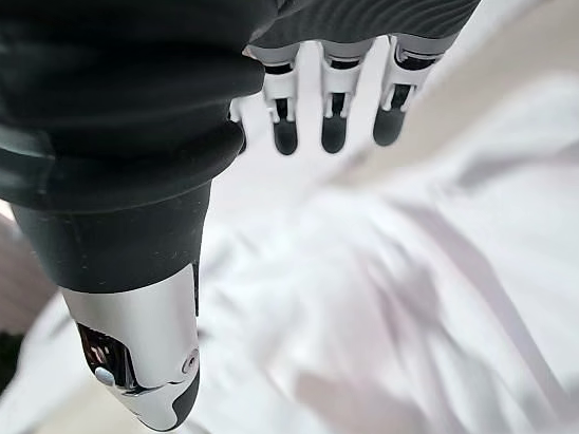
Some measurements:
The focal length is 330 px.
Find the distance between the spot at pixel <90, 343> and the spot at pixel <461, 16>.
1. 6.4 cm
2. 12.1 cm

2.

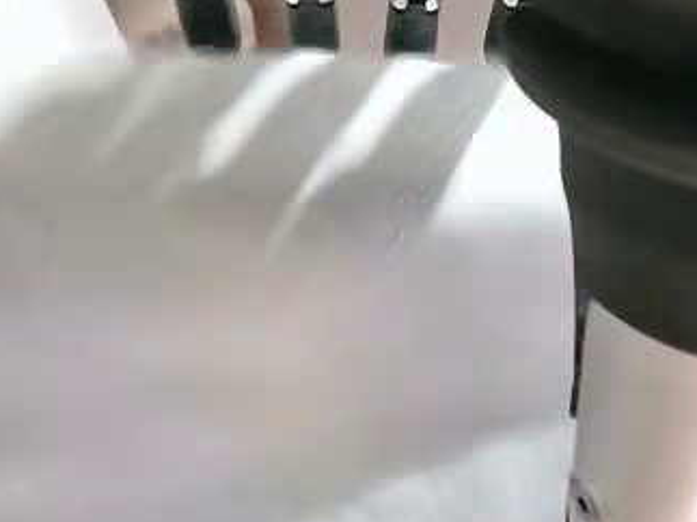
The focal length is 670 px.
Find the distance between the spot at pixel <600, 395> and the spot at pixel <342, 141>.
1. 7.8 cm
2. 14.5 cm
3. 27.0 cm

1.

